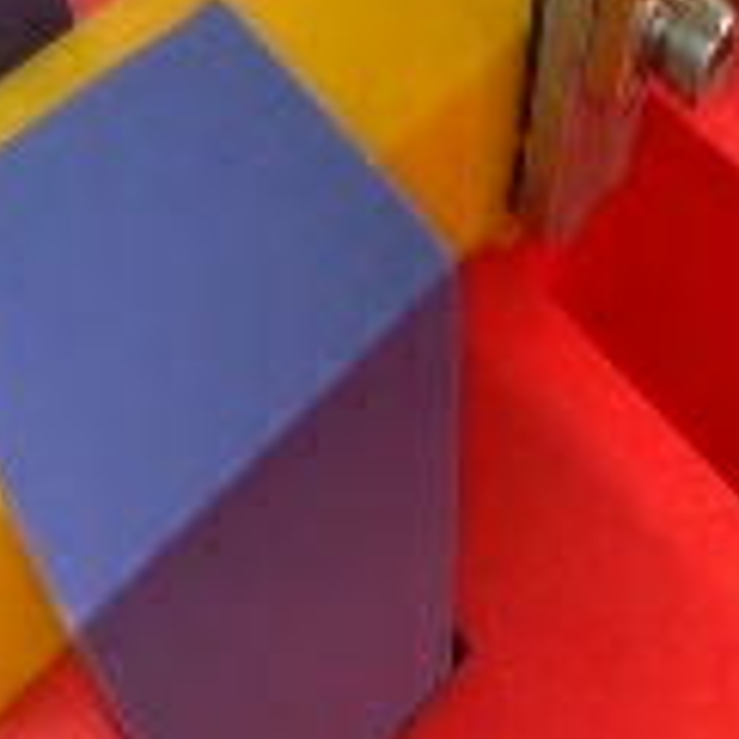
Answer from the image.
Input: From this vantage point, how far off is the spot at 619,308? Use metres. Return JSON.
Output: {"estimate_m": 0.174}
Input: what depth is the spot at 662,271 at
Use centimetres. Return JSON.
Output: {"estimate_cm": 16.1}
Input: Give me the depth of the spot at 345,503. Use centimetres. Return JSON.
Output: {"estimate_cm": 6.9}
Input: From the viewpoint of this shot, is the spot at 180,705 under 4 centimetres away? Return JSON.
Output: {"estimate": false}
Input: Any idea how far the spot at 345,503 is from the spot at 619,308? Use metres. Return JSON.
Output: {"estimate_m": 0.117}
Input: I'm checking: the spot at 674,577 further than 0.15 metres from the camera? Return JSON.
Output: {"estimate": false}
